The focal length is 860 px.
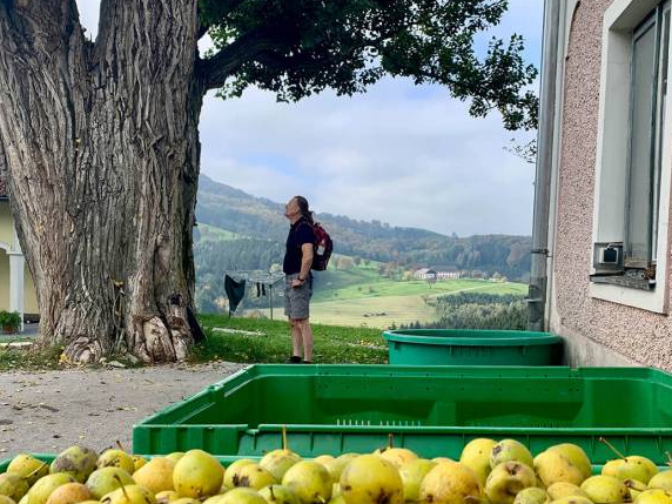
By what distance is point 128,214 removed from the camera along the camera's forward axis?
39.7 feet

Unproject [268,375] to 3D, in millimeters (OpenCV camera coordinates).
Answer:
(-302, 551, 3804)

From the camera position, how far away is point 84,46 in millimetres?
12170

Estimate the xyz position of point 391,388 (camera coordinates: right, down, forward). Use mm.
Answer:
(243, 596, 3738)

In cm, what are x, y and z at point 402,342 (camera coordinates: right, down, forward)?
(40, 55, 518)

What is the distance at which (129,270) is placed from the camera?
1213 cm

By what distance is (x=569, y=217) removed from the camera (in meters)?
7.85

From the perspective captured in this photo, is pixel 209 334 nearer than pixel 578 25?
No

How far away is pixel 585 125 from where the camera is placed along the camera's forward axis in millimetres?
7294

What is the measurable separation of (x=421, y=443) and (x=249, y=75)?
15012 mm

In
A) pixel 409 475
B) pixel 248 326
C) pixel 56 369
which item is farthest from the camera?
pixel 248 326

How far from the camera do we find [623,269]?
20.4ft

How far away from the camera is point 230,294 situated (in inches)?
950

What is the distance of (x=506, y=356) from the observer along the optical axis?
17.1 feet

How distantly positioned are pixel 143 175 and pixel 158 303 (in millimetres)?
1857

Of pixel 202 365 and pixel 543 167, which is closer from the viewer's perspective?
pixel 543 167

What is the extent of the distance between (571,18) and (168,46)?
19.9 feet

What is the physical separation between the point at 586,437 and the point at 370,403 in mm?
1389

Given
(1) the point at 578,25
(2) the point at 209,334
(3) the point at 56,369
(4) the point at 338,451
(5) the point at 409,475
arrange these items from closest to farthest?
(5) the point at 409,475 → (4) the point at 338,451 → (1) the point at 578,25 → (3) the point at 56,369 → (2) the point at 209,334

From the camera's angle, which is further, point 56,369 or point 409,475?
point 56,369

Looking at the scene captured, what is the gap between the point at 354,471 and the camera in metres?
1.69

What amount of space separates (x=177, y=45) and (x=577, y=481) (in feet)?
36.3

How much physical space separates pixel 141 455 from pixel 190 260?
1114 centimetres
